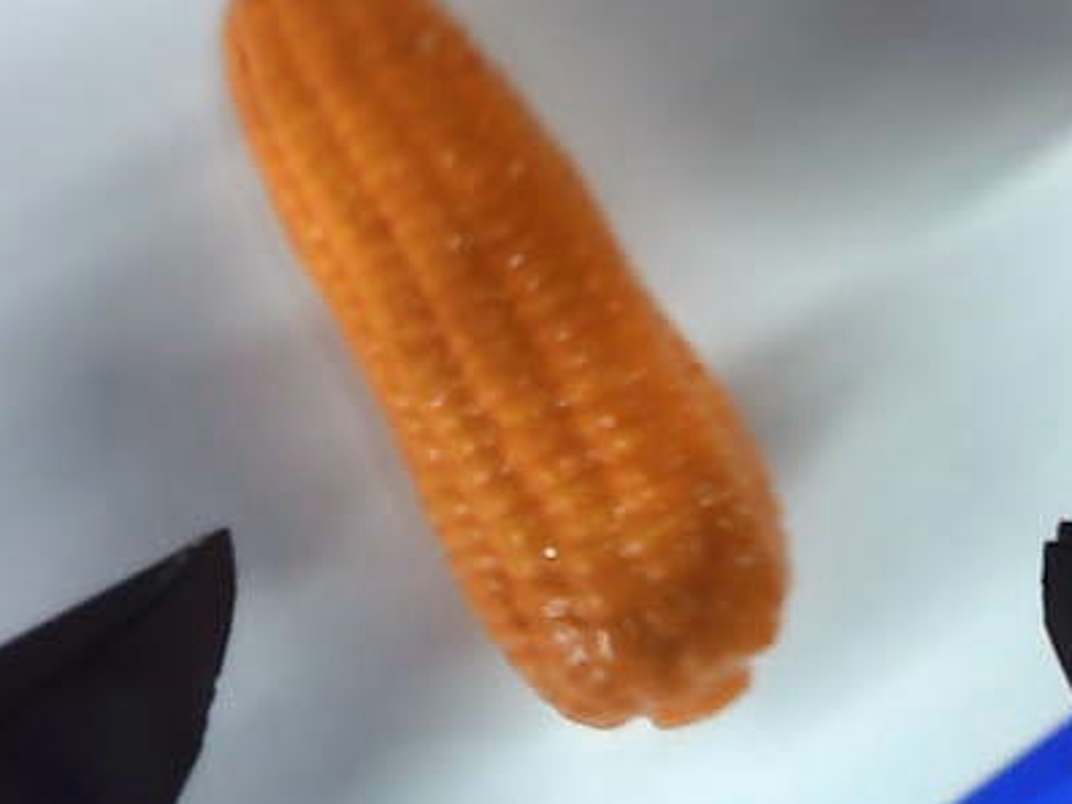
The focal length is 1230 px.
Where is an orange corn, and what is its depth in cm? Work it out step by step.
Pixel: (586, 469)
Edge pixels: (369, 375), (619, 252)
Size in the image = sqrt((619 - 369)^2 + (375 - 252)^2) = 279 px
Actual size ≈ 3.8 cm
Depth = focal length * actual size / size in the image = 1230 * 3.8 / 279 = 16.8 cm
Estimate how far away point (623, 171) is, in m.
0.222
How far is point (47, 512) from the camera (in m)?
0.209
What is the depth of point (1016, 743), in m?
0.228
